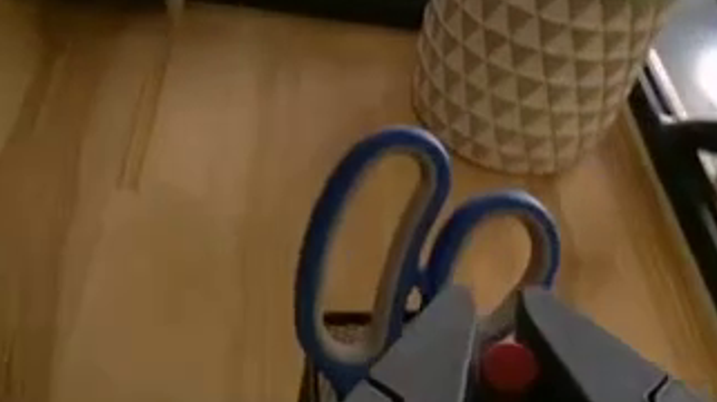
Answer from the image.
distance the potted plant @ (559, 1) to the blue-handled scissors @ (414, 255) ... 19.5 centimeters.
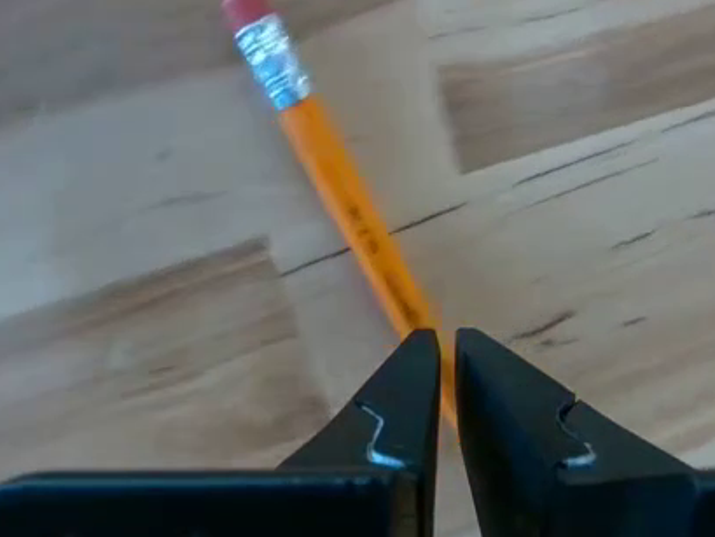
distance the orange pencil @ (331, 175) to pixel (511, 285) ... 4.7 centimeters.
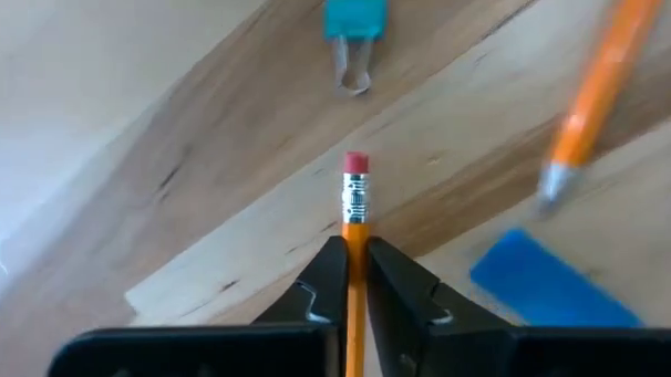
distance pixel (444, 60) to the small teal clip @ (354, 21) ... 2.8 centimeters.
